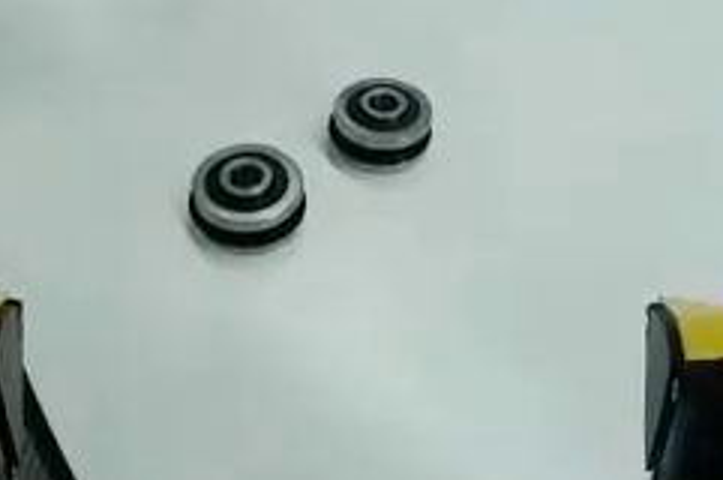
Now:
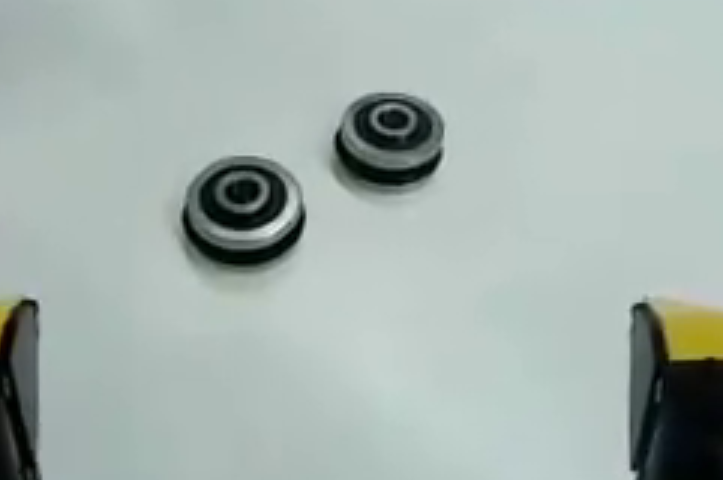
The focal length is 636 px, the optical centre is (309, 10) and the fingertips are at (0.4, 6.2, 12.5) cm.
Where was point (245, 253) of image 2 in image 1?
[250, 235]
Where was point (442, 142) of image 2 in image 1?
[431, 123]
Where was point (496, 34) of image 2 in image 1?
[473, 24]
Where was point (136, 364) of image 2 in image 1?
[153, 344]
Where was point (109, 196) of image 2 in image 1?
[113, 187]
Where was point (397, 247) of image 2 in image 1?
[393, 226]
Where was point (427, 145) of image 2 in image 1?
[417, 126]
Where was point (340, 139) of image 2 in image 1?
[334, 123]
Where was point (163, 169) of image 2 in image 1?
[164, 160]
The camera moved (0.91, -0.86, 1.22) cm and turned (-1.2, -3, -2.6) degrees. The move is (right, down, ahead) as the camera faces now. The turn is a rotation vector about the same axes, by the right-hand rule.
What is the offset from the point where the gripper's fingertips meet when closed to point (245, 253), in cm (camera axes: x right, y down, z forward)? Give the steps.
Same point in image 1: (250, 235)
Lens distortion: too large to triangulate
Depth ≈ 20.6 cm
Right of the camera ≈ -2.2 cm
Down from the camera ≈ 8.3 cm
Offset = (right, down, depth) - fingertips = (-2.2, 8.3, 20.6) - (0.4, 6.2, 12.5) = (-2.6, 2.1, 8.1) cm
Between the fingers? no
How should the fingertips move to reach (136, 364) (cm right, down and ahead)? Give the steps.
Same point in image 1: (153, 344)
Lens distortion: too large to triangulate
Depth ≈ 17.8 cm
Right of the camera ≈ -5.6 cm
Down from the camera ≈ 11.5 cm
Offset = (right, down, depth) - fingertips = (-5.6, 11.5, 17.8) - (0.4, 6.2, 12.5) = (-6.0, 5.3, 5.3) cm
Between the fingers? no
